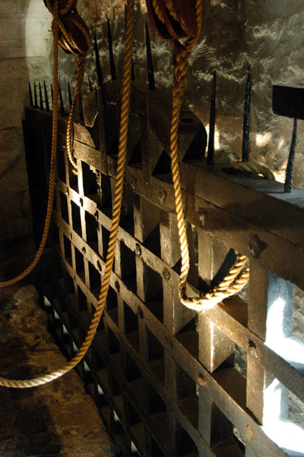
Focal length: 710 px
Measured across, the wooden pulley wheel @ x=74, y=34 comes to 0.19 metres.
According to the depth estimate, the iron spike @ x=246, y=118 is 3.14 metres from the camera.
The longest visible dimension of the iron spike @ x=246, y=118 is 0.44 metres.
